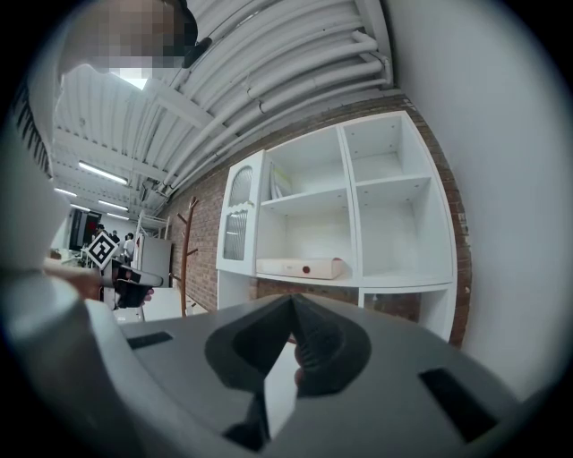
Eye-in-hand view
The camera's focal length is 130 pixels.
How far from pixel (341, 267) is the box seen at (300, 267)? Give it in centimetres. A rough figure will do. 18 centimetres
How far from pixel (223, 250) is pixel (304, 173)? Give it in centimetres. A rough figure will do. 67 centimetres
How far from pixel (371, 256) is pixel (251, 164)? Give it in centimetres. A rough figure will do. 78 centimetres
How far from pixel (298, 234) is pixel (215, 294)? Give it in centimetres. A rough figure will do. 110 centimetres
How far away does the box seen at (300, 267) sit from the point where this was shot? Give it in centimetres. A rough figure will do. 45 centimetres
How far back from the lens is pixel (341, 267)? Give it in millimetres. 510 millimetres
